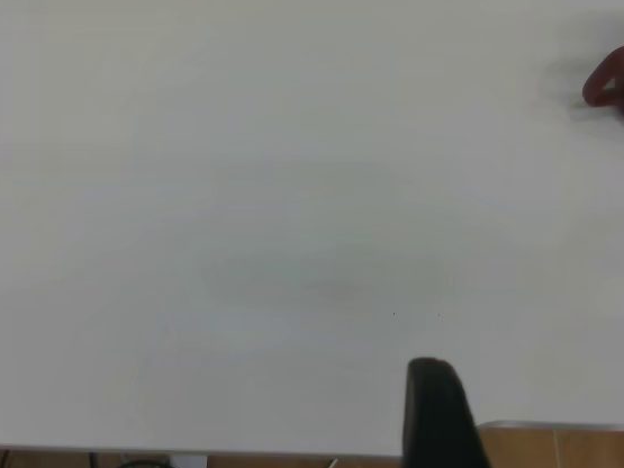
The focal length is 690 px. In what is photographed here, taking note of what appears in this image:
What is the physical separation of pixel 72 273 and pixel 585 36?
1.561 feet

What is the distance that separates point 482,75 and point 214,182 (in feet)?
0.813

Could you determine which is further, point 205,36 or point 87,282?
point 205,36

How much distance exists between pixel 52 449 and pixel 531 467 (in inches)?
39.14

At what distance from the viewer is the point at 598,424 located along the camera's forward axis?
46.9 cm

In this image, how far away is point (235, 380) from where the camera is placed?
48.2cm

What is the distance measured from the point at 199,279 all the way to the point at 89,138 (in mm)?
159

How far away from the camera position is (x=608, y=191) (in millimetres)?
548

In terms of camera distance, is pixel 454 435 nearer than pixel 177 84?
Yes

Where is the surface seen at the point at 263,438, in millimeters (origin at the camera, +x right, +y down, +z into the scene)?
(-33, 139, 465)

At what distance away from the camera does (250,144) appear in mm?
568

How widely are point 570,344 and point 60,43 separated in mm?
490

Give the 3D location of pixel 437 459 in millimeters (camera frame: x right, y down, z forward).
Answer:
(17, 30, 91)

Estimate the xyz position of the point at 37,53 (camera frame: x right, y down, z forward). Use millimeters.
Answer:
(-239, -158, 609)

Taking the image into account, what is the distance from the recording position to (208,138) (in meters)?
0.571

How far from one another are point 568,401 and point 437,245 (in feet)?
0.467

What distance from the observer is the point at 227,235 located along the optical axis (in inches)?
20.94

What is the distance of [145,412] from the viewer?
47.3 cm

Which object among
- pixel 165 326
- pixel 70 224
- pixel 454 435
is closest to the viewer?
pixel 454 435

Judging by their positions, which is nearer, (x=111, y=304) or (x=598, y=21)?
(x=111, y=304)

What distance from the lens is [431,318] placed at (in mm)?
502

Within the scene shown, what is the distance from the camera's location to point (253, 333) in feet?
1.632

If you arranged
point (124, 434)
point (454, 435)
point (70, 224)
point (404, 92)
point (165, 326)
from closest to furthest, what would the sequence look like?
1. point (454, 435)
2. point (124, 434)
3. point (165, 326)
4. point (70, 224)
5. point (404, 92)
